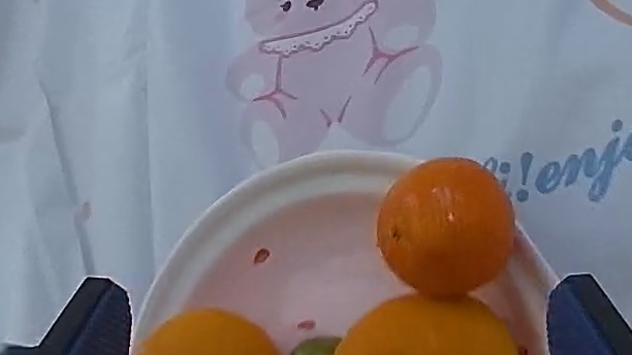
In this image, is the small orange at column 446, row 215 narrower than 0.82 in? No.
